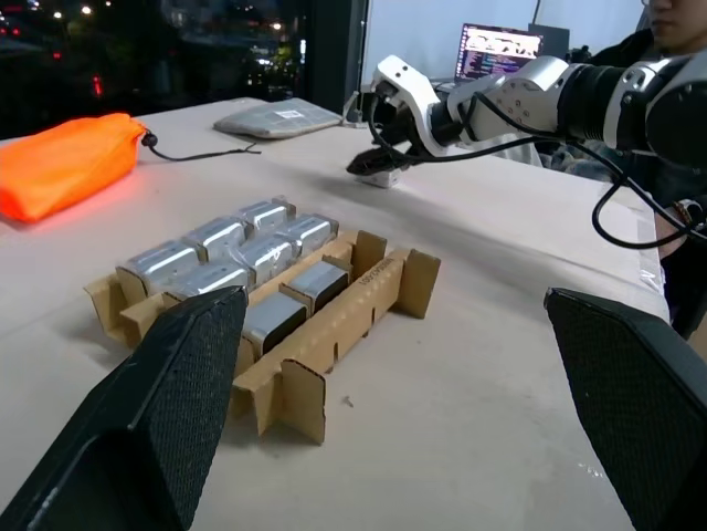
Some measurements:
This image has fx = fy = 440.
I'm trying to tell which is farther from the camera, pixel 378,96 or pixel 240,407. pixel 378,96
Check which of pixel 475,482 and pixel 53,371 is farther from the camera. pixel 53,371
Depth estimate for pixel 72,387, please. 9.7 inches
Using depth, how far is pixel 378,96 from pixel 551,511? 15.8 inches
Find the distance between pixel 551,511 and the camera. 8.1 inches
How far into the scene is pixel 289,295, counting from the camera? 10.2 inches
